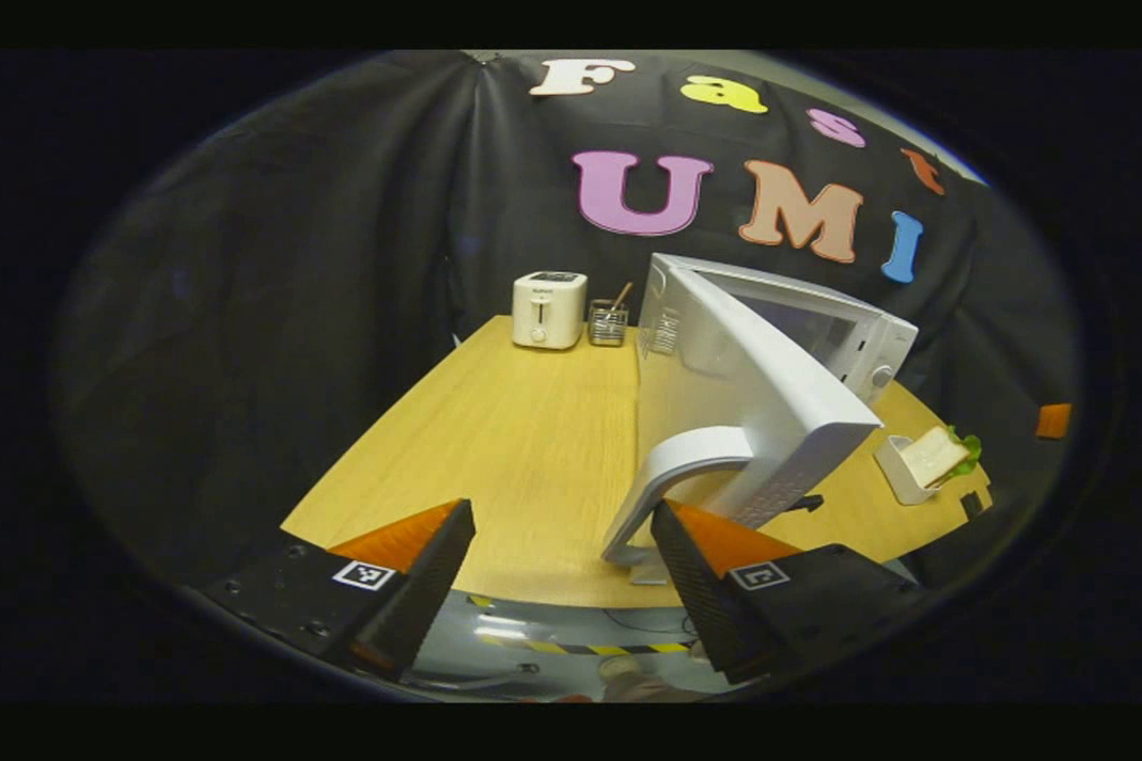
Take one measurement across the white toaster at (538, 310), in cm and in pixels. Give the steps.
Actual size ≈ 12.9 cm
Edge pixels: (513, 310), (583, 310)
Apparent size = 583 − 513 = 70 px
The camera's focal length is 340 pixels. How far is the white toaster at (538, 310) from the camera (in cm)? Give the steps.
Depth = focal length × actual size ÷ apparent size = 340 × 12.9 ÷ 70 = 62.7 cm
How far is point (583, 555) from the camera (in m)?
0.242
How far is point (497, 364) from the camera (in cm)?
56.4
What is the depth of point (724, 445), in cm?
12.0
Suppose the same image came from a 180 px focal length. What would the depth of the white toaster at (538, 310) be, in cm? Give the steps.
Depth = focal length × actual size ÷ apparent size = 180 × 12.9 ÷ 70 = 33.2 cm
